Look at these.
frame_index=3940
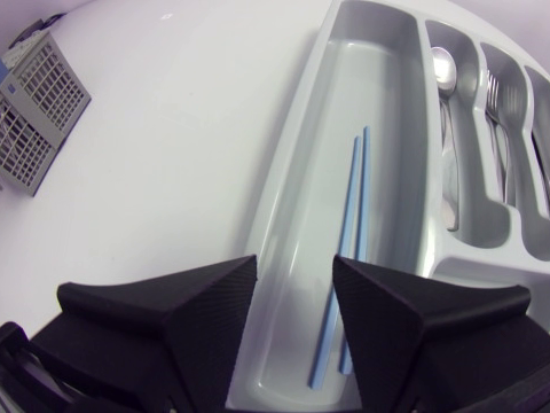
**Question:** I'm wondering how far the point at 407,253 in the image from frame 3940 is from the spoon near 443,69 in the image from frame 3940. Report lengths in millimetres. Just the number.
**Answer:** 198

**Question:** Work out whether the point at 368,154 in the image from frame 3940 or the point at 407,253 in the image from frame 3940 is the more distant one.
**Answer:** point at 368,154 in the image from frame 3940

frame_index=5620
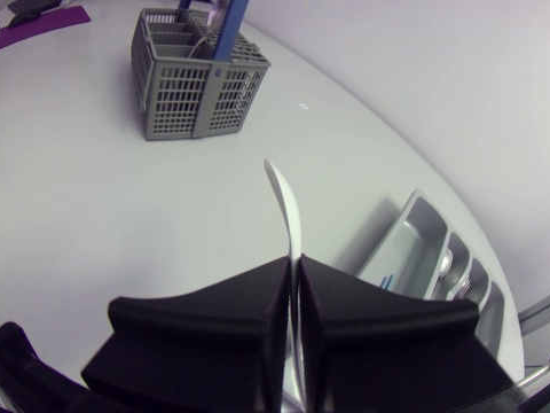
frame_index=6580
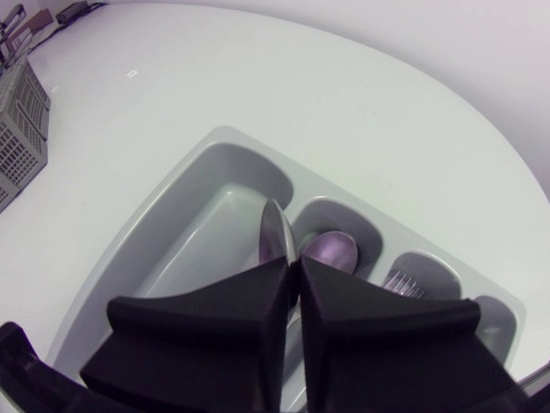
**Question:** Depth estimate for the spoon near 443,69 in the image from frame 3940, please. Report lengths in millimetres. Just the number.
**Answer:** 192

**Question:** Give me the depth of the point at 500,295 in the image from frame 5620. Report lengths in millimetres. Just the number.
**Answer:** 317

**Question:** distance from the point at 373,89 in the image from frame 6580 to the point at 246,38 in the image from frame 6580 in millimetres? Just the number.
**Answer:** 226

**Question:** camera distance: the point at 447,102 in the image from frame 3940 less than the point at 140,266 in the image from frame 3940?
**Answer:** No

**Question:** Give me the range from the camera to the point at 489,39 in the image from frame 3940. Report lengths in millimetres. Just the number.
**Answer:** 256

